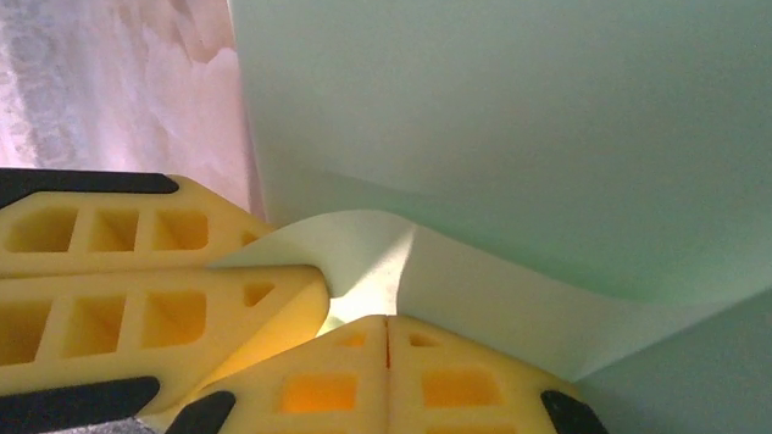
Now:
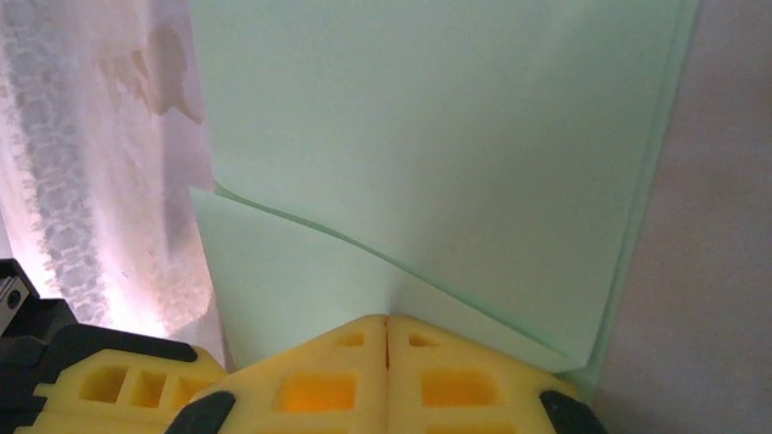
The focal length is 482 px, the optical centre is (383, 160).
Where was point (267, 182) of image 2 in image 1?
[382, 131]
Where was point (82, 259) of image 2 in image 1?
hidden
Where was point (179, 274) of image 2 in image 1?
hidden
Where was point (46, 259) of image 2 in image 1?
hidden
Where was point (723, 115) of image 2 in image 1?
out of view
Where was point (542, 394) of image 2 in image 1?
on the gripper
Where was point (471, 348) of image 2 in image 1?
on the gripper
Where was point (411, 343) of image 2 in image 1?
on the gripper
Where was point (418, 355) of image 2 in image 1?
on the gripper
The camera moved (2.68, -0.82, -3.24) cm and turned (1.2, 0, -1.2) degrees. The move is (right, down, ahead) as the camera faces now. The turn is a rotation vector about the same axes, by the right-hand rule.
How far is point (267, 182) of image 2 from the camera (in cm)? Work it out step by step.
Match in image 1: (382, 131)
Lens distortion: small
Without the rotation = (382, 131) rotated by (-1.2, 0, 1.2) degrees = (383, 141)
Disparity in x = 383 − 267 = 116 px
Pixels from centre = 383 − 383 = 0 px
Depth = (focal length × move right − pixels from centre × move ahead) / disparity = (482 × 2.68 − 0 × (-3.24)) / 116 = (1291.76 − 0) / 116 = 1291.76 / 116 = 11.1 cm
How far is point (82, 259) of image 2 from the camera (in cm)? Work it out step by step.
Match in image 1: hidden, so can't triangulate
Estimated depth ≈ 29.0 cm
